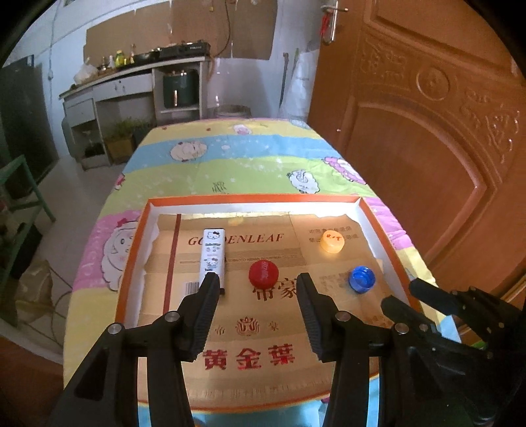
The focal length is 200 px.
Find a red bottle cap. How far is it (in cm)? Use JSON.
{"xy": [263, 273], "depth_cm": 19.6}
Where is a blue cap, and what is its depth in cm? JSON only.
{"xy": [362, 279], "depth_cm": 19.8}
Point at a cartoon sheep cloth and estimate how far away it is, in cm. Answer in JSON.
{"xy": [117, 245], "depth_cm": 21.7}
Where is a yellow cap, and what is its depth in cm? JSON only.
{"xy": [333, 240], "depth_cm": 23.6}
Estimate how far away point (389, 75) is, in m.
0.342
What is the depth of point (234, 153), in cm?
39.6
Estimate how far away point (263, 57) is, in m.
1.313
